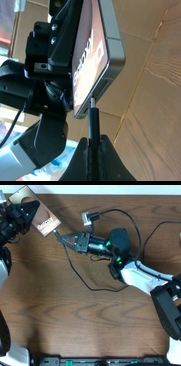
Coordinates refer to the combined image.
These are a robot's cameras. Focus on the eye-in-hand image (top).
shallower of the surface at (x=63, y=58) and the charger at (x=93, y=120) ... The charger at (x=93, y=120).
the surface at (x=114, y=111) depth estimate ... 80.9 centimetres.
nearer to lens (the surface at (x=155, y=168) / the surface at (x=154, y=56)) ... The surface at (x=155, y=168).
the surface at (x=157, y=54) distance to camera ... 64.5 centimetres.
